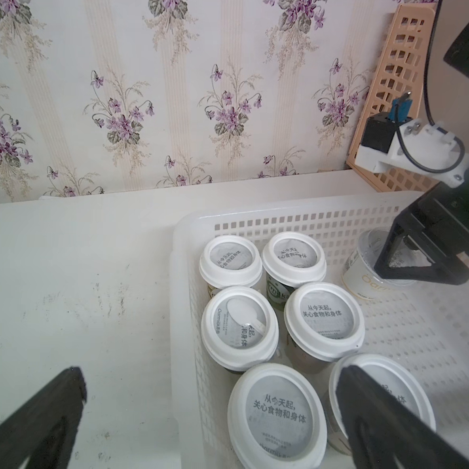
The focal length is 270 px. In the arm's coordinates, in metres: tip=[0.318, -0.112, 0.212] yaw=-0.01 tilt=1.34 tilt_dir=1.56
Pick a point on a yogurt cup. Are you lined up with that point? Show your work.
Yogurt cup: pixel (276, 418)
Going straight down, the gripper lands at: (212, 457)
Error right in the image ≈ 0.047 m
Error up in the image ≈ 0.024 m
Image right, in the arm's axes = (cos(yaw), sin(yaw)) = (cos(-0.01), sin(-0.01)) = (1.000, -0.010)
Image up, in the arm's axes = (-sin(yaw), cos(yaw)) = (0.010, 1.000)
Move = error right × image right + error up × image up = 0.047 × (1.000, -0.010) + 0.024 × (0.010, 1.000) = (0.047, 0.024) m
New position = tip + move = (0.318, -0.112) + (0.047, 0.024) = (0.365, -0.088) m
Length of the move = √(0.047² + 0.024²) = 0.053 m
Lined up (within 0.02 m)? 0.053 ≥ 0.02, so no
